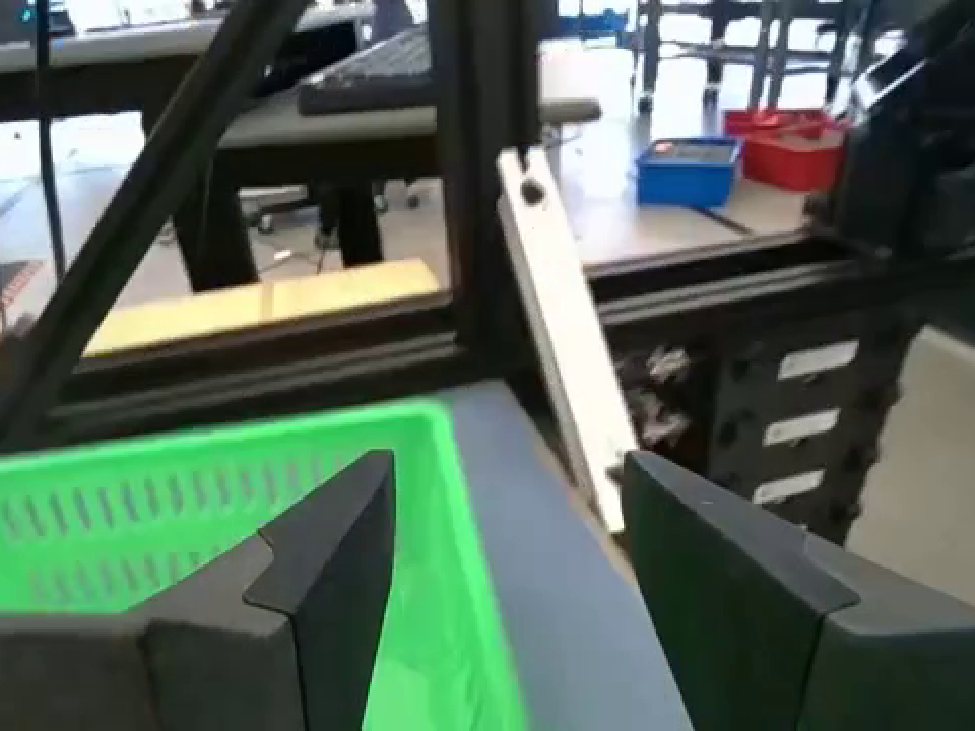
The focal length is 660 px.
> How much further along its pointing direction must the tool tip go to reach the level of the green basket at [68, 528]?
0.067 meters.
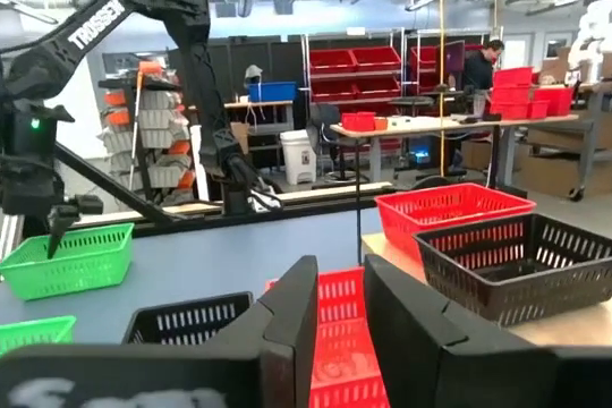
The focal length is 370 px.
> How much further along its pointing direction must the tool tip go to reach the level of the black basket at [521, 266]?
0.245 meters.
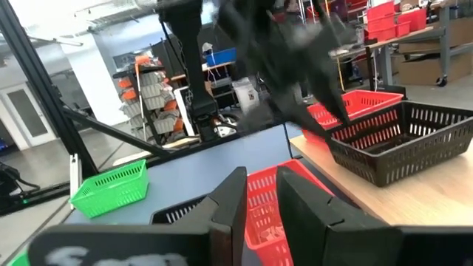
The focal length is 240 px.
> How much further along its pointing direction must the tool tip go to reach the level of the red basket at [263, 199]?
0.220 meters.
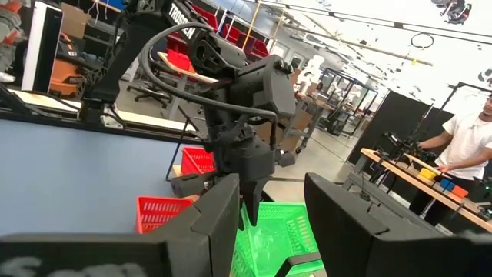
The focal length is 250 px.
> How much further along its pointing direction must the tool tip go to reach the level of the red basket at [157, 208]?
0.279 meters.
